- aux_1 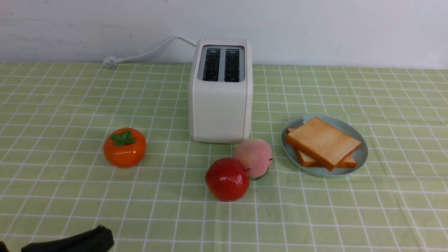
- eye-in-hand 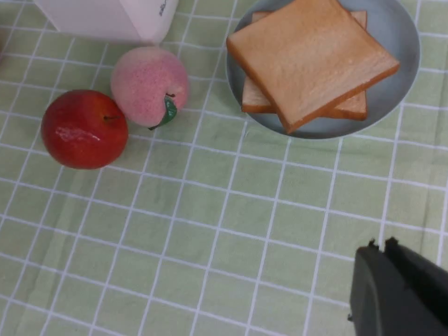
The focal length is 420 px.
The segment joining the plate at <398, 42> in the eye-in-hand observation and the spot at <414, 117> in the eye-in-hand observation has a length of 79 millimetres.
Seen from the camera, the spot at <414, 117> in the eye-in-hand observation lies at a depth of 403 millimetres.
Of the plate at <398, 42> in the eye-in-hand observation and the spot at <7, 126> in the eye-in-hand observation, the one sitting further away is the spot at <7, 126> in the eye-in-hand observation.
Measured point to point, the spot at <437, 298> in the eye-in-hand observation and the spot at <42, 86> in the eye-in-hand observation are 524 millimetres apart.
